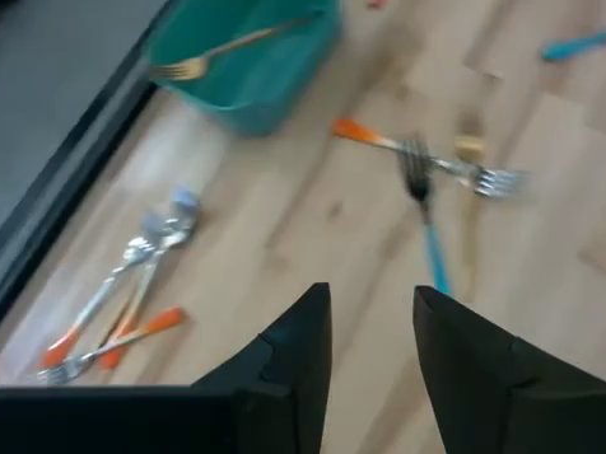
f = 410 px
Is it more than 0.74 m from the camera to pixel (516, 209)?
no
How far is pixel (83, 68) from where the picture was taken? Give it in meters.
approximately 1.883 m
Compute the depth of pixel (289, 314) in camera coordinates. Give it in meters.
approximately 0.086 m
How much distance separates the camera from pixel (385, 223)? Give it in meters.
approximately 0.397 m
Under 0.6 m from the camera, pixel (584, 368)?
yes
How far off is pixel (340, 238) from whoever took this picture? Give it in meters.
approximately 0.404 m
